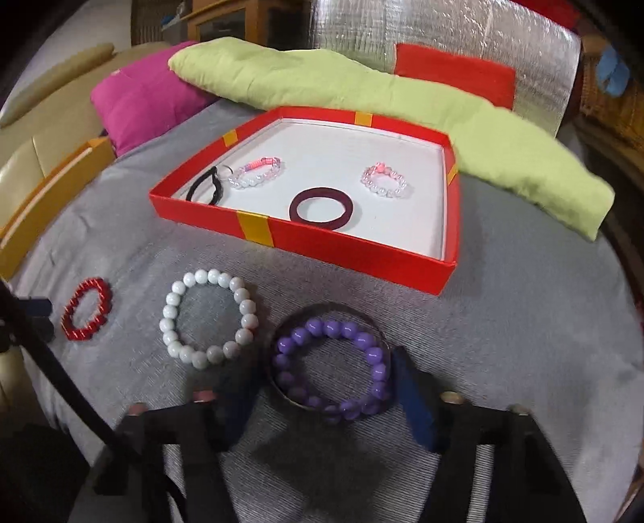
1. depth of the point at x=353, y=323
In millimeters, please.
About 129mm from the camera.
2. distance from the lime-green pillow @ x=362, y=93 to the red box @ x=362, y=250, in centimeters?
Around 29.1cm, point to point.
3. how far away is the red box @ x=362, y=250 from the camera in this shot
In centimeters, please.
14.0cm.
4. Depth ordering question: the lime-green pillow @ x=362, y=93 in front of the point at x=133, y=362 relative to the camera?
no
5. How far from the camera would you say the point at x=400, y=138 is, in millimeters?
That's 294mm.
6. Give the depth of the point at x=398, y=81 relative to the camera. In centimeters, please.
It's roughly 27.8cm from the lens.
